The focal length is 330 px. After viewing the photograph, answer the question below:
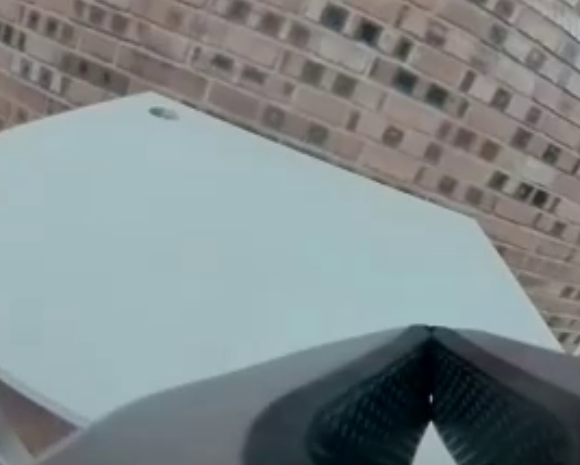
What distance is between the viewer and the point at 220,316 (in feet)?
1.004

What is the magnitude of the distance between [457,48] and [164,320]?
2.181 ft

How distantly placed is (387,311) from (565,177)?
2.138 feet

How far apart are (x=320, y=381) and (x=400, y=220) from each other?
53.5cm

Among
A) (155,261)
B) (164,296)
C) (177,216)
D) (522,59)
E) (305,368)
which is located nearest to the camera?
(305,368)

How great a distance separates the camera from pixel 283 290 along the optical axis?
0.356 meters

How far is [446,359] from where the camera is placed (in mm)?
96

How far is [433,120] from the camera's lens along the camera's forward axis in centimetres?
62.1

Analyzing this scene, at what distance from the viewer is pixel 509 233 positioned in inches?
28.20

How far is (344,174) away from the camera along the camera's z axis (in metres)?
0.686

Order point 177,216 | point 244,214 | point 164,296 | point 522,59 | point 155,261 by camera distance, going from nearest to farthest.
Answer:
point 164,296 < point 155,261 < point 177,216 < point 244,214 < point 522,59

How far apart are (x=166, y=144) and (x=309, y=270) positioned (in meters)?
0.316

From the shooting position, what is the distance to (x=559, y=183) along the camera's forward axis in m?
0.623

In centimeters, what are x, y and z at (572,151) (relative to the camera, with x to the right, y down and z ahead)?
(67.1, -17.9, 57.6)

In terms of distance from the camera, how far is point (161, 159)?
0.492 metres

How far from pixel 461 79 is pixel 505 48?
12.2cm

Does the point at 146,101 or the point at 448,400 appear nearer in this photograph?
the point at 448,400

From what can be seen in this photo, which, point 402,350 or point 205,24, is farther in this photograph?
point 205,24

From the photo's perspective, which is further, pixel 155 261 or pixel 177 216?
pixel 177 216

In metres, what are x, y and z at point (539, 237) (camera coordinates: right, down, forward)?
(0.647, 0.042, 0.706)

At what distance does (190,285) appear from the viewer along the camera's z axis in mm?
324

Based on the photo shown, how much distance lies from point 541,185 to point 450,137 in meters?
0.287

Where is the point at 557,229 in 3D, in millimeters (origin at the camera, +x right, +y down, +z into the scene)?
(696, 22, 684)
